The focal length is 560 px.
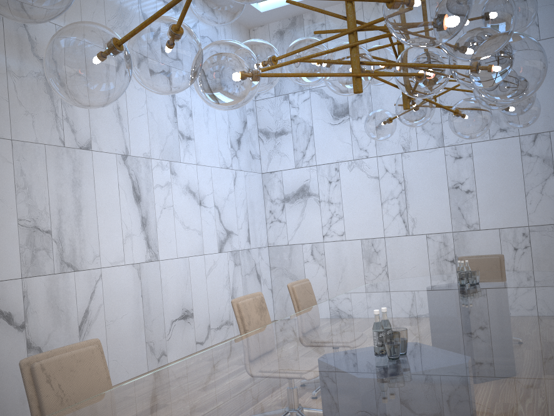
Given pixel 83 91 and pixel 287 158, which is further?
pixel 287 158

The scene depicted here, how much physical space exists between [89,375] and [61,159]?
3337 millimetres

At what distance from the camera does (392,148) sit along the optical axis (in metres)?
8.52

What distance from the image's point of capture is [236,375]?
2437mm

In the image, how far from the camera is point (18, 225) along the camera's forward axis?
492cm

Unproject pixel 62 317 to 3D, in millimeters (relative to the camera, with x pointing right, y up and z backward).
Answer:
(-2063, -1055, -5258)

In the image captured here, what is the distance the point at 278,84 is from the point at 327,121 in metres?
1.09

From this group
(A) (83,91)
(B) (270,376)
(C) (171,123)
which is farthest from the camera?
(C) (171,123)

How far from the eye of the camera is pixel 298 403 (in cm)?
197

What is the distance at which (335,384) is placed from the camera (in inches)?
85.5

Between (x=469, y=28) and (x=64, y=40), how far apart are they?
4.43ft

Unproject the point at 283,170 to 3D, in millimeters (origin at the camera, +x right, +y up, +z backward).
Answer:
(113, 622, -9299)

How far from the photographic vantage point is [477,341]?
8.97ft

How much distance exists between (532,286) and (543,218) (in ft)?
11.2

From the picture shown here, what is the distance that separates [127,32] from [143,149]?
1399mm

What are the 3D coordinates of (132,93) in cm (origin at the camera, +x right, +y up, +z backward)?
(-172, 136, -656)

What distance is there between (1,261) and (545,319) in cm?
419

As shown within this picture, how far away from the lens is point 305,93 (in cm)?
914

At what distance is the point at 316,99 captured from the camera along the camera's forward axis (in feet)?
29.7

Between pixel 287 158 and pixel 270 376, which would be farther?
pixel 287 158

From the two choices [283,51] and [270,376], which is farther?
[283,51]

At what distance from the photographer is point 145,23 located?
1726 mm

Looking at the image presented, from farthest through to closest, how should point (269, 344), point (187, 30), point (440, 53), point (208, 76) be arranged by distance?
1. point (269, 344)
2. point (440, 53)
3. point (208, 76)
4. point (187, 30)
